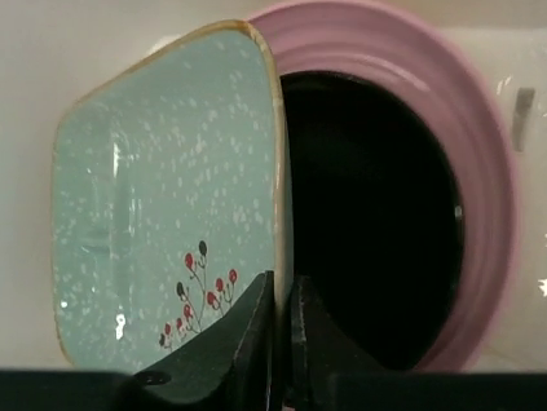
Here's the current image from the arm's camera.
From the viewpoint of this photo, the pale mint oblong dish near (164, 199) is nine inches away.
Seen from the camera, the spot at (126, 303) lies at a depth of nine inches.
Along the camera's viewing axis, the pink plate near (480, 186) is eight inches out.
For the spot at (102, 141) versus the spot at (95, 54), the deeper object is the spot at (95, 54).
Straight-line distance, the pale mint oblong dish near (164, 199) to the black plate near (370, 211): three inches.
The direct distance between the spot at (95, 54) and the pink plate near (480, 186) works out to ten inches.
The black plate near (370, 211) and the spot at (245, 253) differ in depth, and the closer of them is the spot at (245, 253).
